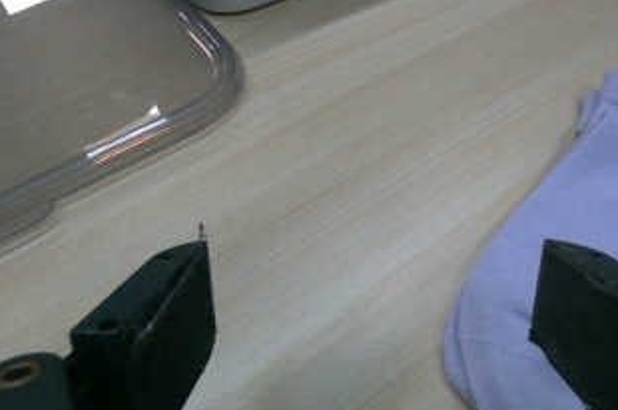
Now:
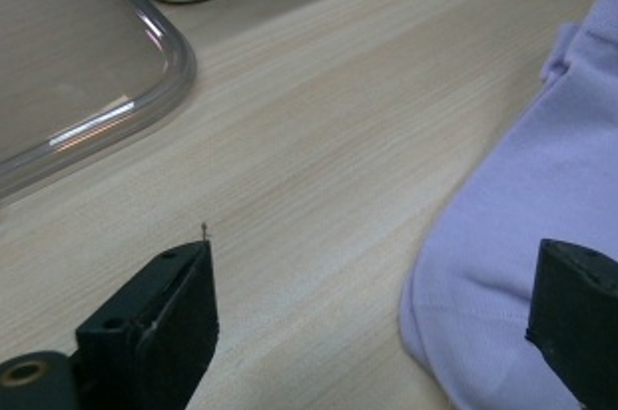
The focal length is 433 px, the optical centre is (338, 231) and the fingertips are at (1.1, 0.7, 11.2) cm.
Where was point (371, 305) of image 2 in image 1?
[419, 312]
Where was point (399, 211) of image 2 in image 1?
[446, 219]
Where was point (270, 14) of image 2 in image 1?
[315, 23]
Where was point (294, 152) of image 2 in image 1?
[340, 158]
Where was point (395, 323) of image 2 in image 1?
[443, 331]
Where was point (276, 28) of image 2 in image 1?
[320, 37]
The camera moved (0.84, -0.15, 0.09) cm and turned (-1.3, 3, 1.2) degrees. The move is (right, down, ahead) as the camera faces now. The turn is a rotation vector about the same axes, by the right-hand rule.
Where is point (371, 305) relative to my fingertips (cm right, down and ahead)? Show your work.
Same point in image 1: (419, 312)
Lens distortion: small
Corrected for the turn = (419, 312) rotated by (1.3, -3, -1.2) degrees = (397, 300)
Parallax in x = 397 - 371 = 26 px
Pixels from centre = 397 - 338 = 59 px
Depth = (focal length · move right - pixels from centre · move ahead) / parallax = (433 · 0.84 - 59 · 0.09) / 26 = (363.72 - 5.31) / 26 = 358.41 / 26 = 13.8 cm
Right of the camera = (x - centre x) · depth / focal length = (371 - 338) · 13.8 / 433 = 1.1 cm
Down from the camera = (y - centre y) · depth / focal length = (305 - 231) · 13.8 / 433 = 2.4 cm
From the fingertips = (right, down, depth) - fingertips = (1.1, 2.4, 13.8) - (1.1, 0.7, 11.2) = (0.0, 1.7, 2.6) cm
Between the fingers? no
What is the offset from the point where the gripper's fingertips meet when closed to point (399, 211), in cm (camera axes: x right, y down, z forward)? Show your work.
Same point in image 1: (446, 219)
Lens distortion: small
Corrected for the turn = (446, 219) rotated by (1.3, -3, -1.2) degrees = (422, 207)
Parallax in x = 422 - 399 = 23 px
Pixels from centre = 422 - 338 = 84 px
Depth = (focal length · move right - pixels from centre · move ahead) / parallax = (433 · 0.84 - 84 · 0.09) / 23 = (363.72 - 7.56) / 23 = 356.16 / 23 = 15.5 cm
Right of the camera = (x - centre x) · depth / focal length = (399 - 338) · 15.5 / 433 = 2.2 cm
Down from the camera = (y - centre y) · depth / focal length = (211 - 231) · 15.5 / 433 = -0.7 cm
From the fingertips = (right, down, depth) - fingertips = (2.2, -0.7, 15.5) - (1.1, 0.7, 11.2) = (1.1, -1.4, 4.3) cm
Between the fingers? no
